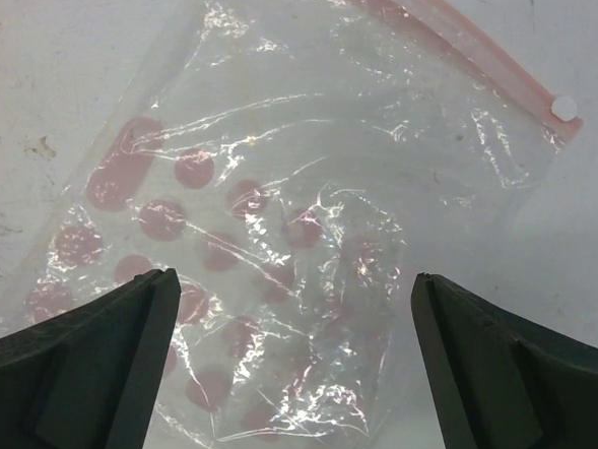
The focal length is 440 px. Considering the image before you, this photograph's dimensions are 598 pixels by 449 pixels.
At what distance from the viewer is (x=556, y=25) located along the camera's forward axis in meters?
0.28

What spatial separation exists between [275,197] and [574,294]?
0.20 m

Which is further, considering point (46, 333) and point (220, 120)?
point (220, 120)

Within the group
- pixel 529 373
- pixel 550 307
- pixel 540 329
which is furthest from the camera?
pixel 550 307

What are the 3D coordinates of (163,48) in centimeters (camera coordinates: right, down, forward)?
(-8.8, -11.5, 28.8)

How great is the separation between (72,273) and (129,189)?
66 millimetres

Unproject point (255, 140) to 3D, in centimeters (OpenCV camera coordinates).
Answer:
(-2.8, -5.4, 28.3)

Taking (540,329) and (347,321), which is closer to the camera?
(540,329)

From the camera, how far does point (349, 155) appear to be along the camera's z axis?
0.920 feet

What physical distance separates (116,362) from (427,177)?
22.5 cm

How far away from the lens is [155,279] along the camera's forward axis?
0.13 meters

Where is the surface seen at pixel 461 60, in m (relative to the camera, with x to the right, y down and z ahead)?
(0.104, -0.105, 0.279)

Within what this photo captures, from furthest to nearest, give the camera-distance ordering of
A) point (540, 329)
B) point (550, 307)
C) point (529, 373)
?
point (550, 307) → point (540, 329) → point (529, 373)

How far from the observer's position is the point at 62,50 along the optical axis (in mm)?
291

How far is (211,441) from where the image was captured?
0.28 meters

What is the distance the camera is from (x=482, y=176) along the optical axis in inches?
10.89

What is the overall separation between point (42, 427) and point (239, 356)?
0.705 feet

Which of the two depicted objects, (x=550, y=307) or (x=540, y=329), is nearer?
(x=540, y=329)

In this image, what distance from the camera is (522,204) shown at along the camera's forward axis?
275mm

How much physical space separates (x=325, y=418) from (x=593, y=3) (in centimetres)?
31.4

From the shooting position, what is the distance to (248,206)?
0.28 meters

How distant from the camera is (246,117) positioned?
0.28 m

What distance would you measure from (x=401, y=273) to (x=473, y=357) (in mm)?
182
